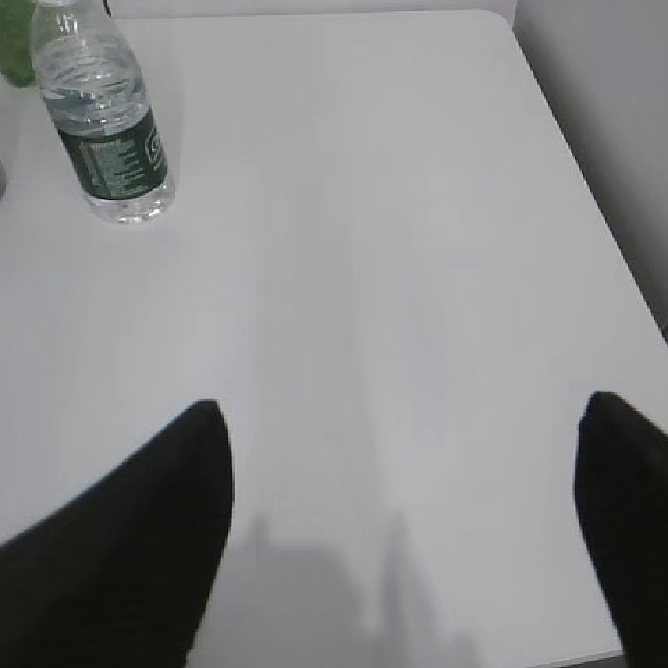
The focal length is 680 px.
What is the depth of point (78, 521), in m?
0.081
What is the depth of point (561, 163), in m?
0.527
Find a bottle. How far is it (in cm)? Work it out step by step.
Pixel: (89, 80)
Endpoints: (54, 123), (145, 92)
Size in the image = sqrt((145 - 54)^2 + (123 - 92)^2) = 96 px
Physical size ≈ 5.5 cm
Depth = focal length * physical size / size in the image = 680 * 5.5 / 96 = 39.0 cm
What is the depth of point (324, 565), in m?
0.336
